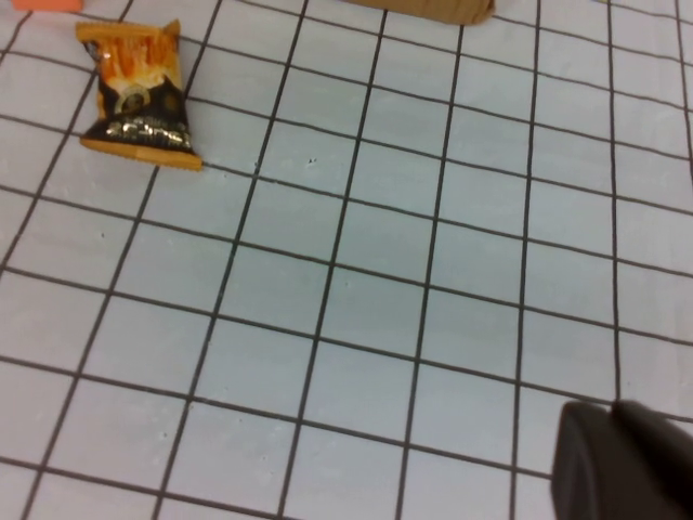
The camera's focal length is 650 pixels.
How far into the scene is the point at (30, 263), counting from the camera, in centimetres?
30.3 centimetres
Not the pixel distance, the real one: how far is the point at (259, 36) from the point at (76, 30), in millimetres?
101 millimetres
